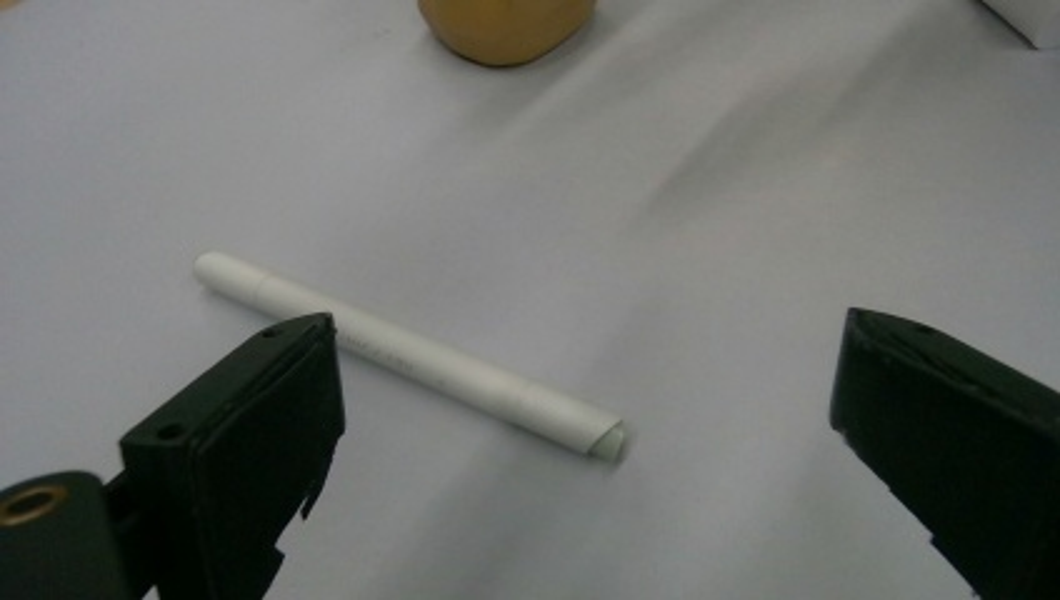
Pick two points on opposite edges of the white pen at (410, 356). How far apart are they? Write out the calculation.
True span ≈ 1.3 cm
Edge pixels: (402, 376), (420, 335)
Span in the image = √((420 - 402)² + (376 - 335)²) = 45 px
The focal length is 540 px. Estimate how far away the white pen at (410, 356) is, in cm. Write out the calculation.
Distance from the camera = focal length × true span / span in the image = 540 × 1.3 / 45 = 15.6 cm
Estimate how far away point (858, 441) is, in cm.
8.5
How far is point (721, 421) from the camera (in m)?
0.15
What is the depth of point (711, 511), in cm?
13.9
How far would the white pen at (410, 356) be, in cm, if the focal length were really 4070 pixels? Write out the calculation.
Distance from the camera = focal length × true span / span in the image = 4070 × 1.3 / 45 = 117.6 cm
